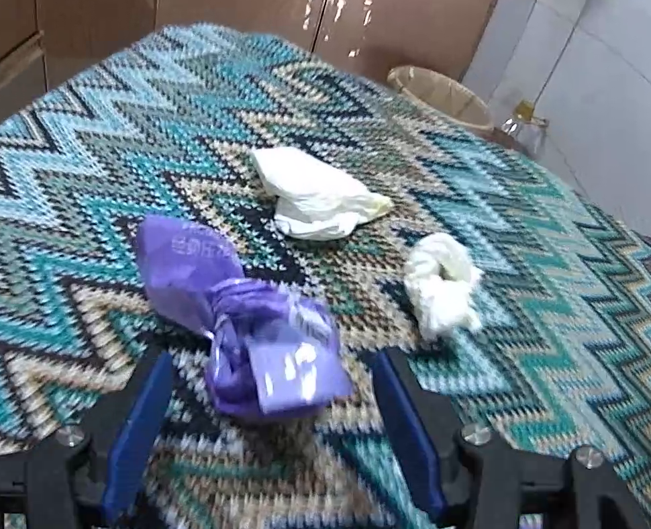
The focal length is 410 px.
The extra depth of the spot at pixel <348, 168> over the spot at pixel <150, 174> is 5.4 cm.
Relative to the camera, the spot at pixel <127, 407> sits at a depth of 8.3 cm.
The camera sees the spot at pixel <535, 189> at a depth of 32.1 cm.
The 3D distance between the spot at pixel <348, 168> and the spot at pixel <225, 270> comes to 14.8 cm.
